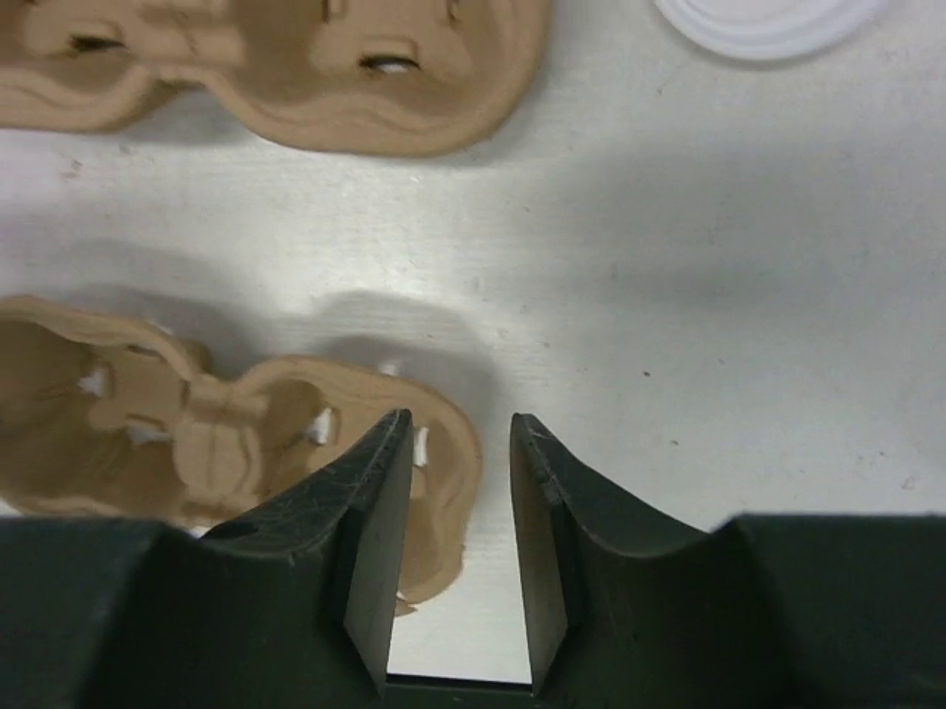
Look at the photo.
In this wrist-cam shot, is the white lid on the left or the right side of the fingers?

The answer is right.

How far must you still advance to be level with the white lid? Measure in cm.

That'd be 12.9 centimetres.

